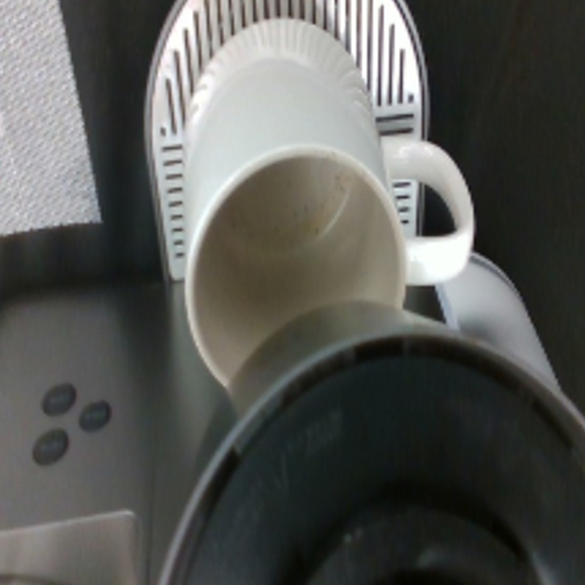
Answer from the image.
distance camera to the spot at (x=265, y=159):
10.2 in
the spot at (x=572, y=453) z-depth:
5.5 in
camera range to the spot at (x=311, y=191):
14.3 in
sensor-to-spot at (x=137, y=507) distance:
11.7 in
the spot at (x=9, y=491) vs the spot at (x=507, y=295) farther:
the spot at (x=507, y=295)
